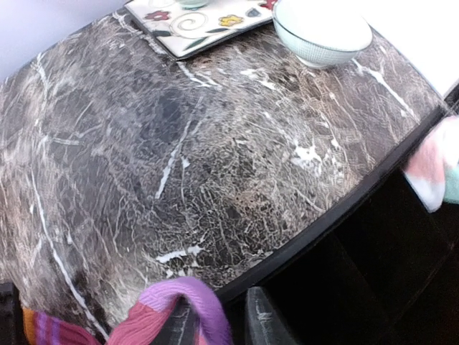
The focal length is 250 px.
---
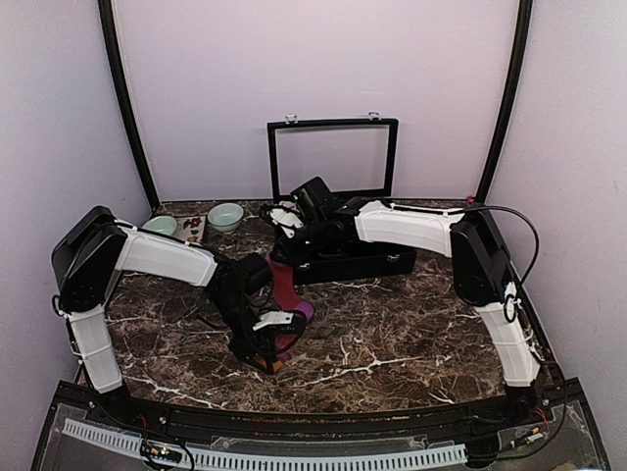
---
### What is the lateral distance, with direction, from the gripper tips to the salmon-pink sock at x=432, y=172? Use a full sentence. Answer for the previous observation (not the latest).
The lateral offset of the salmon-pink sock at x=432, y=172 from the gripper fingertips is 148mm right.

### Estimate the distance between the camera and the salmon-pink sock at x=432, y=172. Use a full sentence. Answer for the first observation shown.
Along the camera's viewing axis, the salmon-pink sock at x=432, y=172 is 130mm out.

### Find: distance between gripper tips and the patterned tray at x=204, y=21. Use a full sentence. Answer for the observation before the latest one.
Distance from the claw tips to the patterned tray at x=204, y=21 is estimated at 328mm.

